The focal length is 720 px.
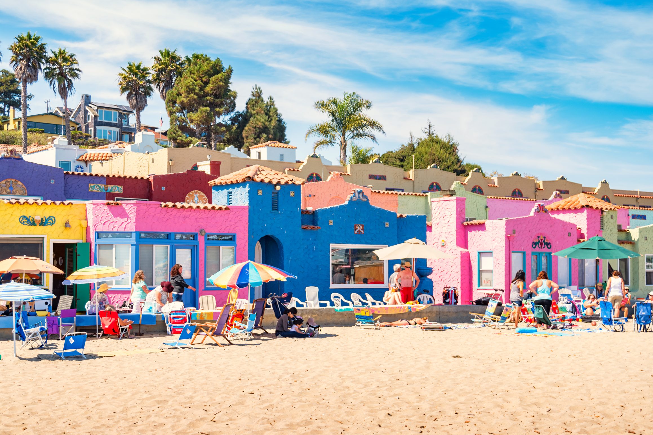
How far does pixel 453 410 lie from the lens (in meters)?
9.36

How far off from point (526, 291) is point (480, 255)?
3.44 meters

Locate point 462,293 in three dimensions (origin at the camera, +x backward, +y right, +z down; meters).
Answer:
(-26.26, 4.92, 2.75)

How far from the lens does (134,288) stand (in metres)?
18.8

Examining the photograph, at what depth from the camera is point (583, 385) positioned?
11.0 meters

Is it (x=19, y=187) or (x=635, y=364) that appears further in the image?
(x=19, y=187)

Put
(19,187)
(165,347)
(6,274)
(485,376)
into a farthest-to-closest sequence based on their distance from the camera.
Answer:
1. (19,187)
2. (6,274)
3. (165,347)
4. (485,376)

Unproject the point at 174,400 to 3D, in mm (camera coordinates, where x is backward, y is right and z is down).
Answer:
(-9759, -2052, 2475)

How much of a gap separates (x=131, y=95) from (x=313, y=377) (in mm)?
49362

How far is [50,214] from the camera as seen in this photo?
20601 mm

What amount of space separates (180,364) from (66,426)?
4608mm

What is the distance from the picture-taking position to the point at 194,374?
11.8 metres

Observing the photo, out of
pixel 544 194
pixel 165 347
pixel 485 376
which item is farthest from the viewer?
pixel 544 194

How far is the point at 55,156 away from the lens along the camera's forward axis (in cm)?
4144

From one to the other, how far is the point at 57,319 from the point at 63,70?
140 feet

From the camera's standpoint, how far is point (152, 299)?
60.9 ft

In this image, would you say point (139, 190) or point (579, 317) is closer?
point (579, 317)

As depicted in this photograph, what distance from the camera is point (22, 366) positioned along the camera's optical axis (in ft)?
41.7

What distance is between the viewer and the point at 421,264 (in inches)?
1025

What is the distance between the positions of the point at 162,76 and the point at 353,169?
80.8 feet

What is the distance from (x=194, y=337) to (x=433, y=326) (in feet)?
22.3

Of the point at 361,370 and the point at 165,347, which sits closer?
the point at 361,370

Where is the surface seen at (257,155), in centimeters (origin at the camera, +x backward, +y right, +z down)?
(-4645, -447, -401)
